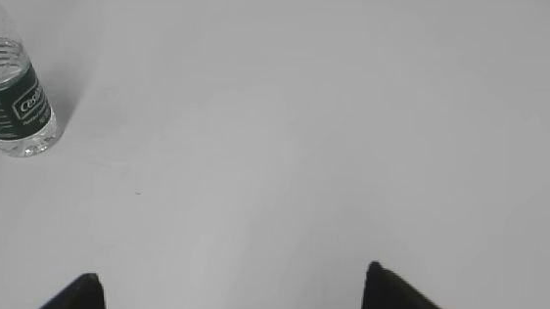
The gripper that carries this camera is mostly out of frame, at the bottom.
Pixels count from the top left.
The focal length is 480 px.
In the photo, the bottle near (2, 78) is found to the left of the gripper.
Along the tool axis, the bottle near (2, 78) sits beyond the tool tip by 27.5 centimeters.
